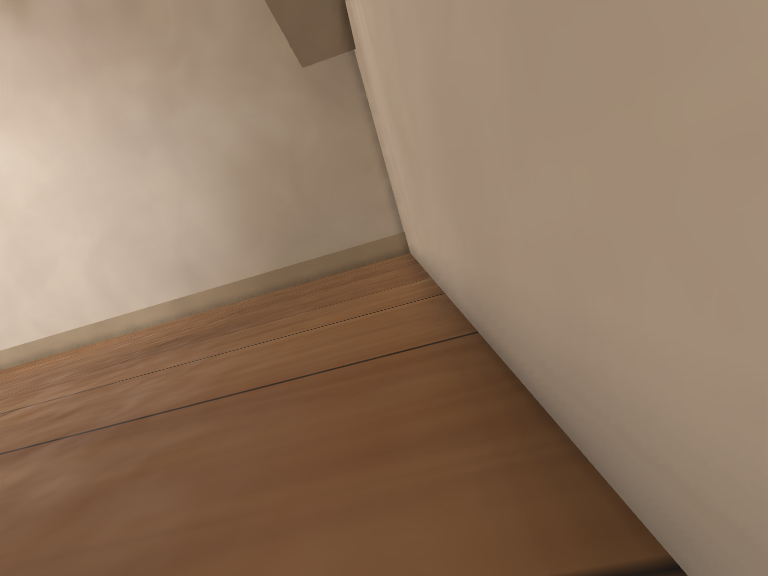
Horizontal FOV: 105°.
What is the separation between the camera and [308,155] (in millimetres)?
1295

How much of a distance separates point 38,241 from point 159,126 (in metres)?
0.836

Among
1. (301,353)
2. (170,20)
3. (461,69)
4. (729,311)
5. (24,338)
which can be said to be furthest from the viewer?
(24,338)

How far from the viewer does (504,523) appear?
0.066 m

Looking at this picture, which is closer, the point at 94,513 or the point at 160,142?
the point at 94,513

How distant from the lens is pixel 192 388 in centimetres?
23.3

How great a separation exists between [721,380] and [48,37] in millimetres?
2212

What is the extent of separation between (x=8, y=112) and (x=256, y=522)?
7.339 feet

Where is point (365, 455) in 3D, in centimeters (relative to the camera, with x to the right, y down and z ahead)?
(-0.6, 5.7, 10.0)

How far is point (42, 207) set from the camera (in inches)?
54.82

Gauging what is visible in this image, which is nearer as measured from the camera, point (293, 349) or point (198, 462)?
point (198, 462)

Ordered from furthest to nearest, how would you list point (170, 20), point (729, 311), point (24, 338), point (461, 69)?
point (24, 338) > point (170, 20) > point (461, 69) > point (729, 311)

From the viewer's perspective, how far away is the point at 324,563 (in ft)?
0.224

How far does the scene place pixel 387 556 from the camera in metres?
0.066

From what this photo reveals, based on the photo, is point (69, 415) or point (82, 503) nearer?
point (82, 503)

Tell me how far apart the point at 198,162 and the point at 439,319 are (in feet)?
4.986

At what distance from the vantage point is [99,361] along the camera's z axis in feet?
1.956

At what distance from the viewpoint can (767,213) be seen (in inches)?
1.01

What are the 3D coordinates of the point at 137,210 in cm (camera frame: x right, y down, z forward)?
(-114.3, -35.9, 137.2)

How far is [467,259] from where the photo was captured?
152 mm

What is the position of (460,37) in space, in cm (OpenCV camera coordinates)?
(2.1, -6.9, 8.2)

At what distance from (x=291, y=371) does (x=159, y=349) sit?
45.2cm

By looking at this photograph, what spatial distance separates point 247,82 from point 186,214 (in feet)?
2.092
